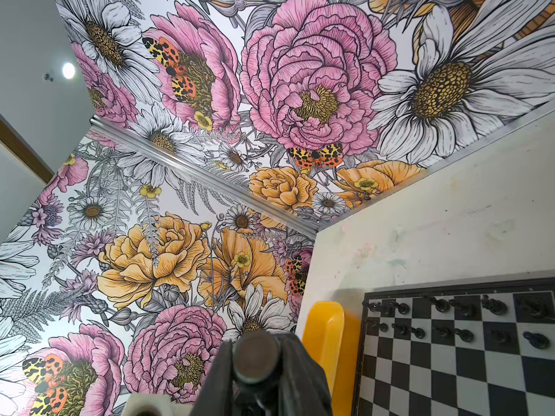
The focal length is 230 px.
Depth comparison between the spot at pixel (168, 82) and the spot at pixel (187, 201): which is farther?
the spot at pixel (187, 201)
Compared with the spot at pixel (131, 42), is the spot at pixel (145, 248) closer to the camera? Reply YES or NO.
NO
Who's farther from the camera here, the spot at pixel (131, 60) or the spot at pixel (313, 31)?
the spot at pixel (131, 60)
